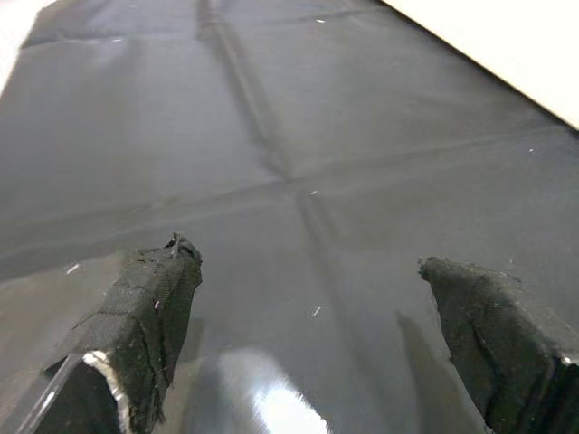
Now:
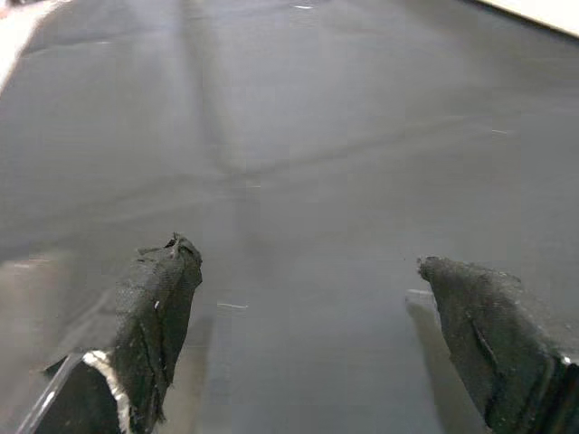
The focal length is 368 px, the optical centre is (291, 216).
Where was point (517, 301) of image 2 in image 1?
on the gripper
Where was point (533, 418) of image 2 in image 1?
on the gripper
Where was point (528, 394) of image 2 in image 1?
on the gripper
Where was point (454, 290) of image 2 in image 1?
on the gripper
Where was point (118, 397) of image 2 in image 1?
on the gripper
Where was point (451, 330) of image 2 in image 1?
on the gripper
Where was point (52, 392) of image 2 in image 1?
on the gripper
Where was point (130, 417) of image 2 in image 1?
on the gripper
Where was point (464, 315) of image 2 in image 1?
on the gripper
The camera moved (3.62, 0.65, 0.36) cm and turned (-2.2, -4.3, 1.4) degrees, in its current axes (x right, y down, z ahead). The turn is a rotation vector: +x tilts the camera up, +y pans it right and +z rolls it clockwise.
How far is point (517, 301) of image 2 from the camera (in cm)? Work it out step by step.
Match in image 1: it moves with the camera, so can't triangulate
Depth ~ 7.0 cm
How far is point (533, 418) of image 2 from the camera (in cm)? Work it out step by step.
Match in image 1: it moves with the camera, so can't triangulate
Depth ~ 6.4 cm
